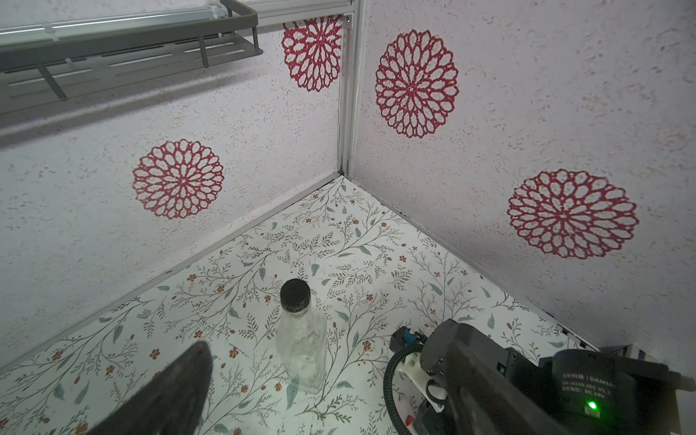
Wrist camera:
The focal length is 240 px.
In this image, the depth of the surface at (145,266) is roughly 52.3 centimeters.
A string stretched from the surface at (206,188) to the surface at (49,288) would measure 30.2 centimeters.
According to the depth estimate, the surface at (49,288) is 42.1 centimeters from the camera.
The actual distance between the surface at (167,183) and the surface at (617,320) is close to 88.8 centimeters.
